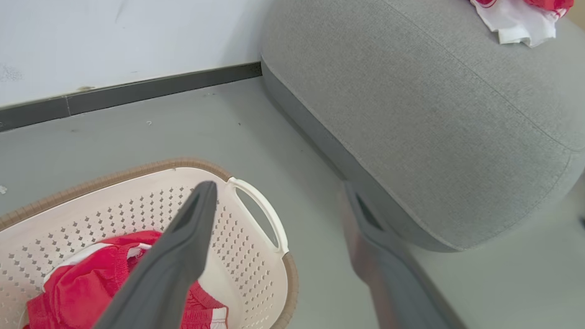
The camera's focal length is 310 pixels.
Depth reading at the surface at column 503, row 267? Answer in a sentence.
The surface at column 503, row 267 sits about 69.5 centimetres away.

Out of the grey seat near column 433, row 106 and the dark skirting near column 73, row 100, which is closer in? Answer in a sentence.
The grey seat is in front.

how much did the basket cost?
i can't tell the basket's price from a photo.

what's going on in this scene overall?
a gripper is hovering over a grey floor, with a pale perforated basket holding red and white fabric at the lower left. a grey upholstered piece of furniture is on the right, with more red and white fabric on top of it. a white wall with a dark baseboard runs along the back.

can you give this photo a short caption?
laundry basket beside grey upholstered furniture

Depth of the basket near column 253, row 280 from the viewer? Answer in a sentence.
It's 38.6 centimetres away.

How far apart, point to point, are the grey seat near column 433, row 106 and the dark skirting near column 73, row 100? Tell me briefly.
Roughly 56.9 centimetres in a straight line.

